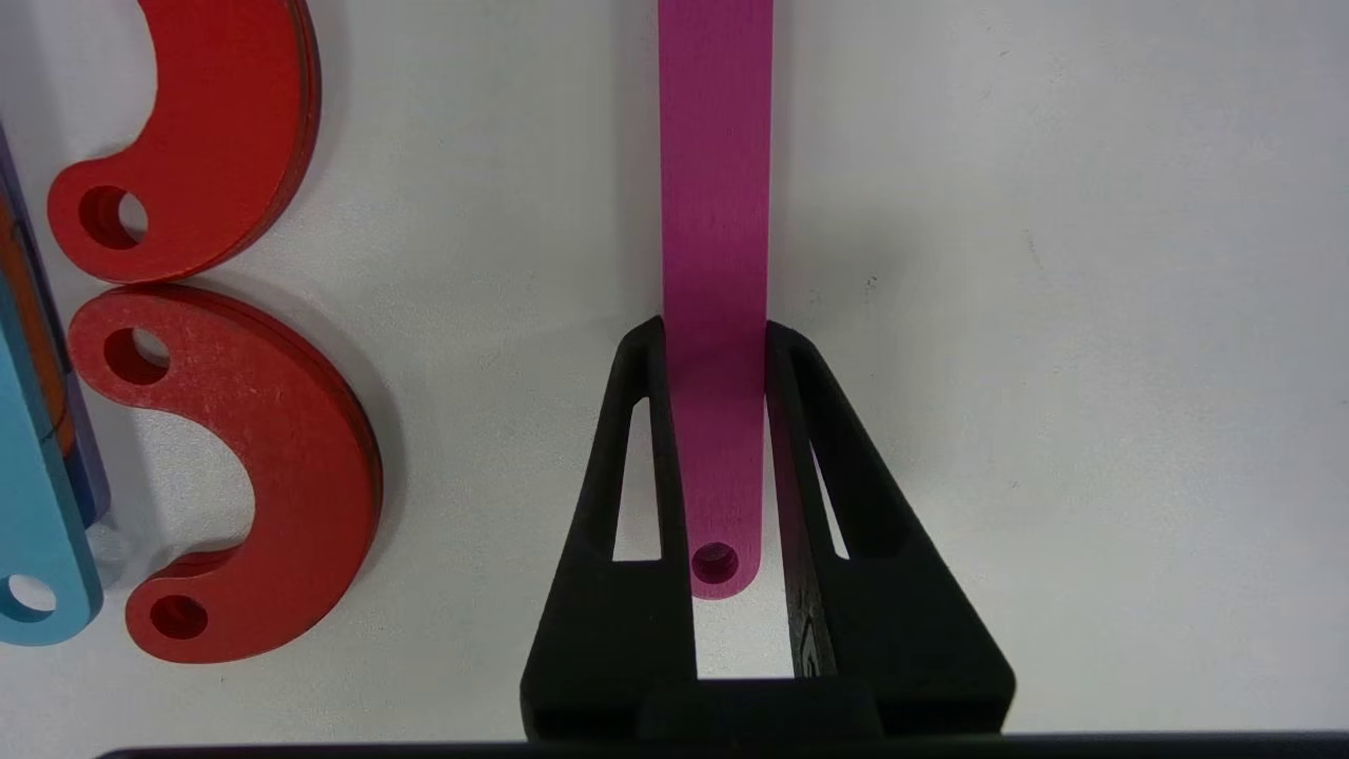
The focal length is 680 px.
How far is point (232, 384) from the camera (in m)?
0.113
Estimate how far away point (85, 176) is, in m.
0.102
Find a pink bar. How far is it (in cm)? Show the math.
Position in the image: (717, 265)
Edges: (663, 300), (766, 300)
Size in the image = 766 - 663 = 103 px
Actual size: about 1.7 cm
Distance = focal length * actual size / size in the image = 680 * 1.7 / 103 = 11.2 cm
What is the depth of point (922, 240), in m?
0.126
